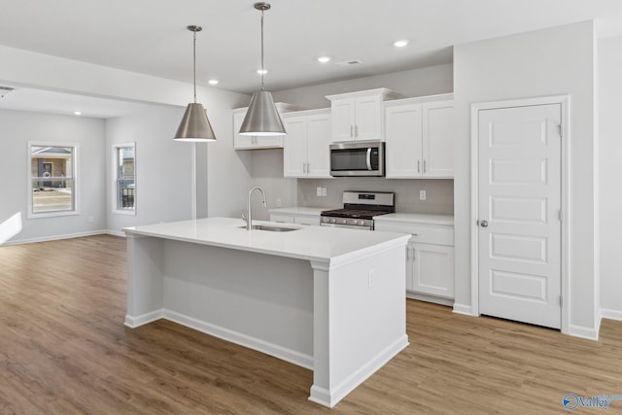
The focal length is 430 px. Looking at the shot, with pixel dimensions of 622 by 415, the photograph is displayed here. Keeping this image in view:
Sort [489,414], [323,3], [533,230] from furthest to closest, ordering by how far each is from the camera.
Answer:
[533,230] > [323,3] > [489,414]

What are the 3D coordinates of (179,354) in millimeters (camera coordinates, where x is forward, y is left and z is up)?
(3230, 980, -1092)

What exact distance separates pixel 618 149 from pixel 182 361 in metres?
4.10

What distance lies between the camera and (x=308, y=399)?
257 cm

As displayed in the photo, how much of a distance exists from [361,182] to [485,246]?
1.94m

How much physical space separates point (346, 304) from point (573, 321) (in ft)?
7.25

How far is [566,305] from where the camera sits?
3.64m

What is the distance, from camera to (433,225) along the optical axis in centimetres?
436

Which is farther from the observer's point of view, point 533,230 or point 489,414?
point 533,230

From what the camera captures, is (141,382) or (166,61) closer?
(141,382)

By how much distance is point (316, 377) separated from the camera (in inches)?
102

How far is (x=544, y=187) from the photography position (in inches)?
145

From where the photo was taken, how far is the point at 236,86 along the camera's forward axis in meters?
5.95

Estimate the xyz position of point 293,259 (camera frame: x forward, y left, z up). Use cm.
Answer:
(304, 13, -37)

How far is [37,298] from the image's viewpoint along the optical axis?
470 cm

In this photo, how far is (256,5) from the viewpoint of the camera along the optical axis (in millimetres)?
3172

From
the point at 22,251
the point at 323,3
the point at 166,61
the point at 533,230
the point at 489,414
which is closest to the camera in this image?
the point at 489,414

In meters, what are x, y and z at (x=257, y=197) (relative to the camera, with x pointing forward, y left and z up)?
(6.60, 0.82, 0.15)

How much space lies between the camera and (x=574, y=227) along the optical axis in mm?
3604

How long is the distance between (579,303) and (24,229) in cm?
923

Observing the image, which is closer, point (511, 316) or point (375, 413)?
point (375, 413)

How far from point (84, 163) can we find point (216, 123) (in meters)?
4.82

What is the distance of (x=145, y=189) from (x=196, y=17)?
590 centimetres
